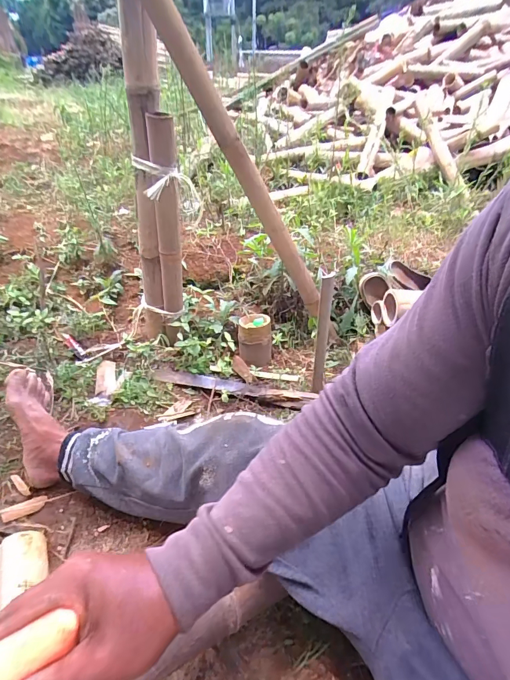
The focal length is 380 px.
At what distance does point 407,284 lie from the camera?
1113 millimetres

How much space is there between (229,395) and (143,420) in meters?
0.21

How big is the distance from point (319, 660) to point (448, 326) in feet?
1.70

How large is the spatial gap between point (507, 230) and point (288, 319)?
0.95 m

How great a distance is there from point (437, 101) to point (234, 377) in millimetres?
2258

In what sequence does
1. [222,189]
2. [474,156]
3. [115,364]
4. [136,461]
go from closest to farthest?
1. [136,461]
2. [115,364]
3. [222,189]
4. [474,156]

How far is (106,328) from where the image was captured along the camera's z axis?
1122mm

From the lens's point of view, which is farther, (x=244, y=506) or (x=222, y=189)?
(x=222, y=189)

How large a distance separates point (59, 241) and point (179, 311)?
59.9cm

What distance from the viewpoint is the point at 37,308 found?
118.8 centimetres

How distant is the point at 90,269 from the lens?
121.4 centimetres

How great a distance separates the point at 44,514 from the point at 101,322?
1.914 feet

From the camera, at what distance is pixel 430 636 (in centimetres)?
28.6

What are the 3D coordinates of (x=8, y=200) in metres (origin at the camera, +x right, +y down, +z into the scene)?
(-1.026, -0.580, 1.568)

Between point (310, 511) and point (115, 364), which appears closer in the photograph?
point (310, 511)

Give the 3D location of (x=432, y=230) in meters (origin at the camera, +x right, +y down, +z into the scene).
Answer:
(0.659, -0.405, 1.397)

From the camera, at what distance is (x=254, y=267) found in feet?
3.90

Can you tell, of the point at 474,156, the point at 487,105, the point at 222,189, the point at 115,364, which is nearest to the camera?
the point at 115,364

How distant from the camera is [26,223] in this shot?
1.41 meters

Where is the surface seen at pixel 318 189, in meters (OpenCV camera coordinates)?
(0.276, -0.657, 1.640)

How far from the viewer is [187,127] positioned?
209.9 cm

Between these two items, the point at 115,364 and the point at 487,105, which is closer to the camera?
the point at 115,364

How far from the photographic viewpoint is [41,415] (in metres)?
0.71
